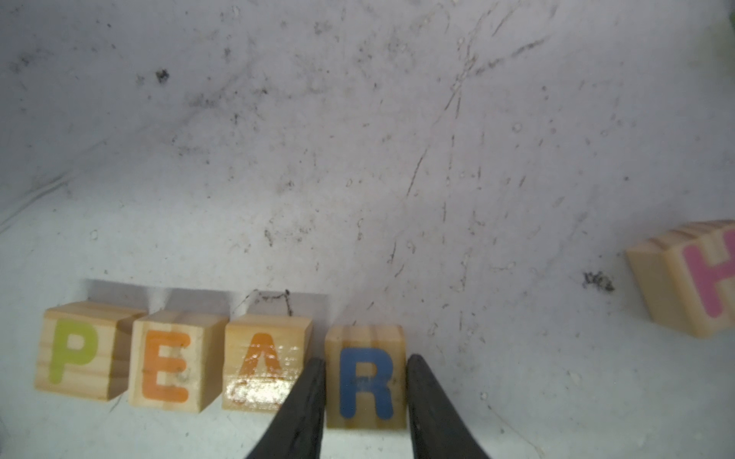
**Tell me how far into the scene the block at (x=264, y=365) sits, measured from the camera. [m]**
0.095 metres

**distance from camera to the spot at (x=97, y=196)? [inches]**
4.5 inches

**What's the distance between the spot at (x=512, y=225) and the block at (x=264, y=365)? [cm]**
11.0 centimetres

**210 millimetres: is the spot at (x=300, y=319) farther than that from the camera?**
No

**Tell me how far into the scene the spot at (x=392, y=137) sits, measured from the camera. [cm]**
11.0 centimetres

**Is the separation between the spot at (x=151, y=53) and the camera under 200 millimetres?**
Yes

